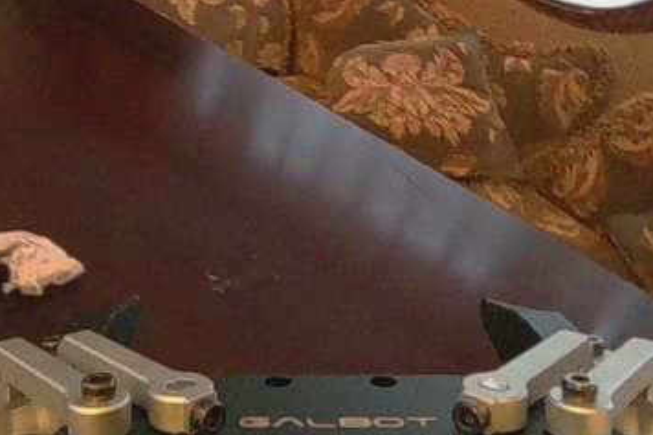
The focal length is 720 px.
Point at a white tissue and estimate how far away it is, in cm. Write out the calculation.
Location: (35, 261)
Opposite edges: (16, 231), (17, 290)
Apparent span = √((17 − 16)² + (290 − 231)²) = 59 px
Real span ≈ 2.6 cm
Distance from the camera = focal length × real span ÷ apparent span = 720 × 2.6 ÷ 59 = 31.7 cm
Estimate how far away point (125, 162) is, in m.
0.428
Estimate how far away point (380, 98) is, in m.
1.364
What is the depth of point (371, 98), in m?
1.368
